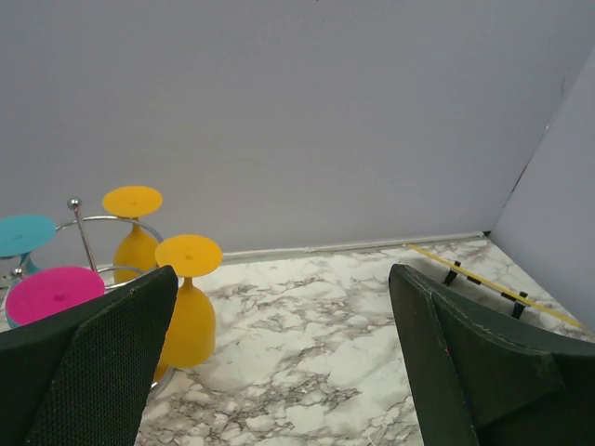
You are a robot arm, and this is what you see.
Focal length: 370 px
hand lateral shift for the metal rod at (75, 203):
left by 21.6 cm
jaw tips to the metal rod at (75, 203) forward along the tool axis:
17.1 cm
